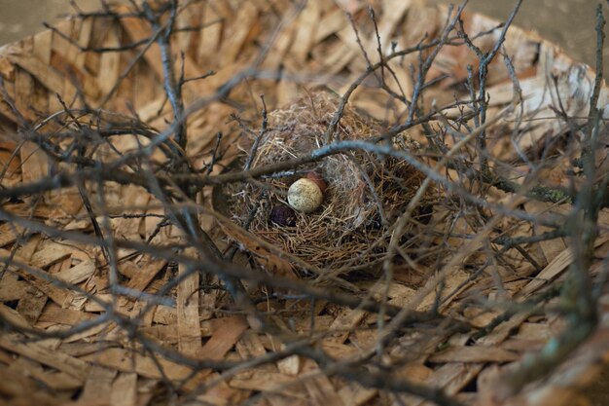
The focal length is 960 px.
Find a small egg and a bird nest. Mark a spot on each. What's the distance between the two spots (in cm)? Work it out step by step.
Small egg: pixel (304, 196), depth ≈ 55.9 cm
Bird nest: pixel (344, 194), depth ≈ 57.0 cm
Gap in the image plane ≈ 2.4 cm
Depth gap = 57.0 - 55.9 = 1.1 cm
Straight-line distance = sqrt(gap in the image plane^2 + depth gap^2) = sqrt(2.4^2 + 1.1^2) = 2.6 cm
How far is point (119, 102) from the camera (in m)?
0.708
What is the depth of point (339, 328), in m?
0.525
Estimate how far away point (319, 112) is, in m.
0.599
